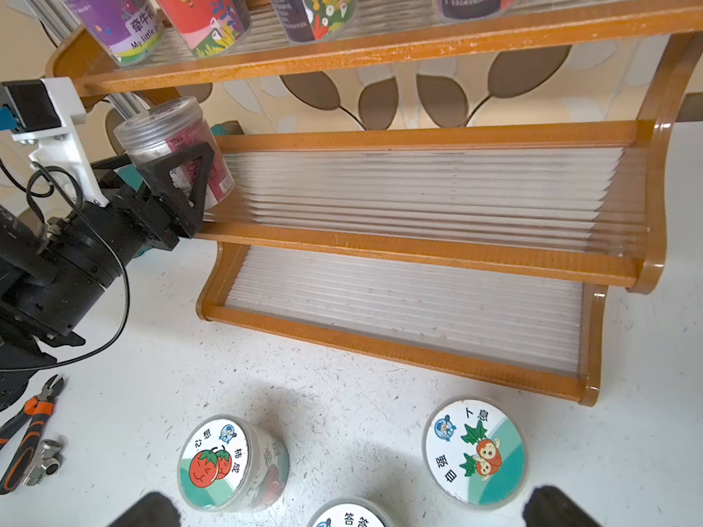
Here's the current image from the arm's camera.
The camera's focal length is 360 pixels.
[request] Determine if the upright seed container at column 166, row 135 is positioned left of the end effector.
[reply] yes
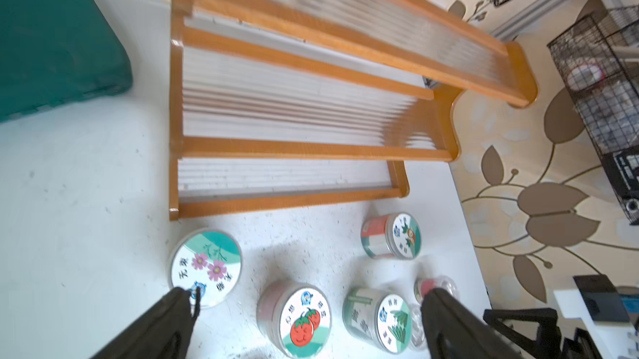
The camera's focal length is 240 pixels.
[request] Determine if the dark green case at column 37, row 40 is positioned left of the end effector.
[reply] yes
